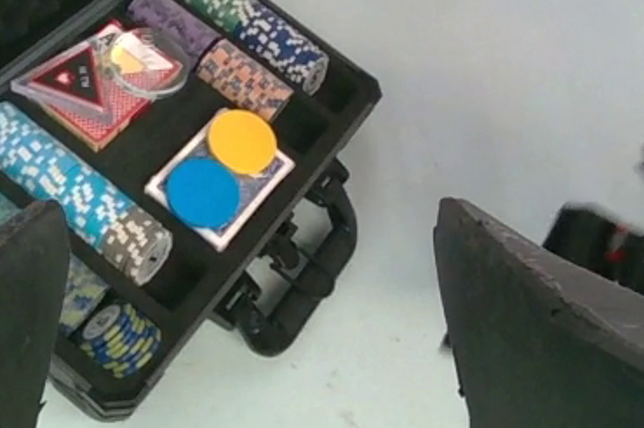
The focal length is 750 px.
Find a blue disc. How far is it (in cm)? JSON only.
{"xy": [201, 181], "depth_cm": 50.3}
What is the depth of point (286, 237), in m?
0.531
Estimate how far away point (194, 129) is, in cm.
53.7
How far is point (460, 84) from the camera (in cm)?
71.7
